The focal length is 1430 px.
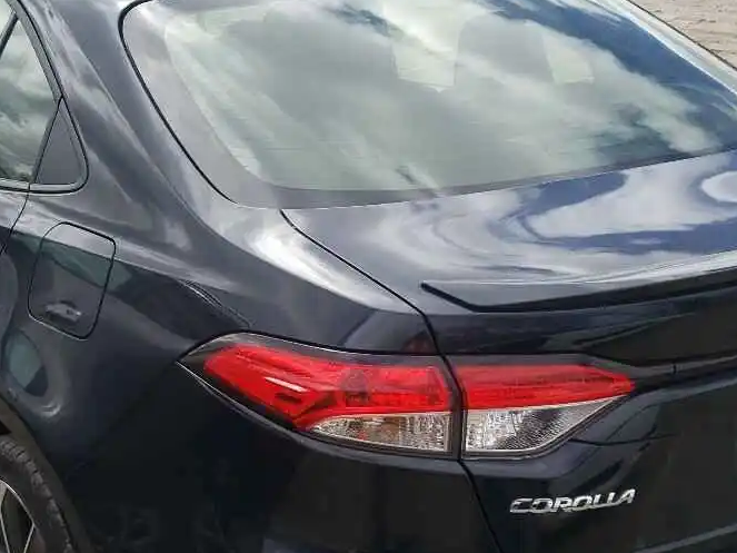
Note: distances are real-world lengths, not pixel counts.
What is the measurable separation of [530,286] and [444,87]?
2.91 ft

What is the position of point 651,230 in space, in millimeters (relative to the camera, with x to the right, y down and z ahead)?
(467, -73, 2422)

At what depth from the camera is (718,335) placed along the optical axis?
2.24 meters

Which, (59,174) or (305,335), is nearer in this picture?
(305,335)

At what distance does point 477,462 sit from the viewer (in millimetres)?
2133

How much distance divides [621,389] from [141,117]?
3.47 ft

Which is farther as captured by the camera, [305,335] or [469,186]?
[469,186]

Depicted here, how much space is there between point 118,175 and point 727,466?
1.18 metres

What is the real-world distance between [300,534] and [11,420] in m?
0.76

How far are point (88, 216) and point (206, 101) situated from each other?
12.6 inches

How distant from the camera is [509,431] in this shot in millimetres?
2134

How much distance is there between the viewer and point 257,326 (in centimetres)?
224

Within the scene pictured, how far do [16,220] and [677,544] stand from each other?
1.38 meters

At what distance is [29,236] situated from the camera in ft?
8.93

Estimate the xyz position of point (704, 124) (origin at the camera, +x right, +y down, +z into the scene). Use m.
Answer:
(0.69, -0.31, 3.06)

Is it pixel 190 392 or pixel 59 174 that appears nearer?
pixel 190 392

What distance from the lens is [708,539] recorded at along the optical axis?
233 centimetres

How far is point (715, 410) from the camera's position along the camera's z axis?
7.44 ft

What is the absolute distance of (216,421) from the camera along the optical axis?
7.41 ft

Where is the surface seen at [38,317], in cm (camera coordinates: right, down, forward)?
(-61, 8, 263)

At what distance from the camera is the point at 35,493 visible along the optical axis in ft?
8.60
